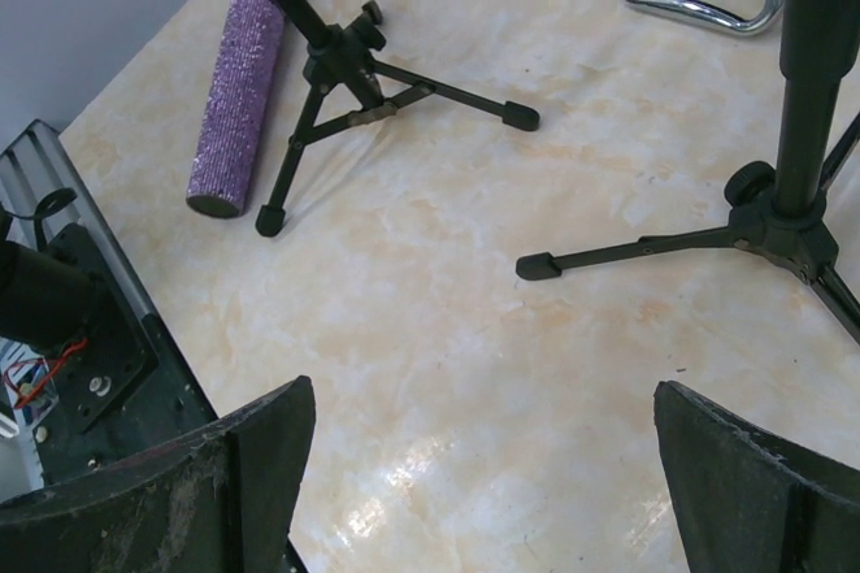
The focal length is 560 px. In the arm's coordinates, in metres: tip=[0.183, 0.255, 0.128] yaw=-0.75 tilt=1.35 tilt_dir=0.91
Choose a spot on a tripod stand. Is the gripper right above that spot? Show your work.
Tripod stand: pixel (776, 228)
Spot straight below the gripper: (585, 473)
Gap right in the image ≈ 0.091 m
Gap up in the image ≈ 0.077 m
Image right, in the arm's axes = (cos(yaw), sin(yaw)) = (cos(-0.75), sin(-0.75)) = (0.732, -0.682)
Image up, in the arm's axes = (-sin(yaw), cos(yaw)) = (0.682, 0.732)
Move = gap right × image right + gap up × image up = 0.091 × (0.732, -0.682) + 0.077 × (0.682, 0.732) = (0.119, -0.006) m
New position = tip + move = (0.183, 0.255) + (0.119, -0.006) = (0.302, 0.249) m
Distance to move = √(0.119² + (-0.006)²) = 0.119 m
Lined up (within 0.02 m)? 0.119 ≥ 0.02, so no
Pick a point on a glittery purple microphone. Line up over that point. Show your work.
Glittery purple microphone: pixel (244, 61)
Spot straight below the gripper: (585, 473)
Gap right in the image ≈ -0.225 m
Gap up in the image ≈ 0.306 m
Image right, in the arm's axes = (cos(yaw), sin(yaw)) = (cos(-0.75), sin(-0.75)) = (0.732, -0.682)
Image up, in the arm's axes = (-sin(yaw), cos(yaw)) = (0.682, 0.732)
Move = gap right × image right + gap up × image up = -0.225 × (0.732, -0.682) + 0.306 × (0.682, 0.732) = (0.044, 0.377) m
New position = tip + move = (0.183, 0.255) + (0.044, 0.377) = (0.227, 0.632) m
Distance to move = √(0.044² + 0.377²) = 0.380 m
Lined up before the move (within 0.02 m)? 0.380 ≥ 0.02, so no
